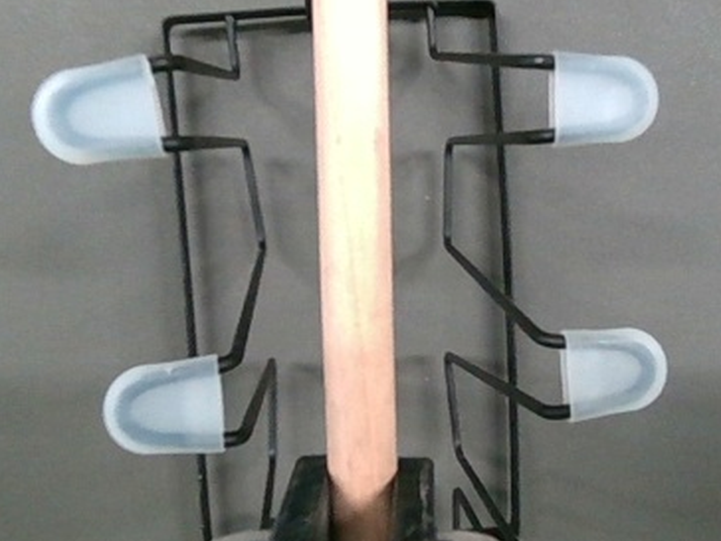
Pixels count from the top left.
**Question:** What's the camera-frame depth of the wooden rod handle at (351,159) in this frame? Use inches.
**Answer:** The wooden rod handle at (351,159) sits 5.4 in from the camera.

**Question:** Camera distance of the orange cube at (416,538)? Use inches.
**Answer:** I can't see the orange cube here.

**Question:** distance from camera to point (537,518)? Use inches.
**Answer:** The depth of point (537,518) is 13.5 in.

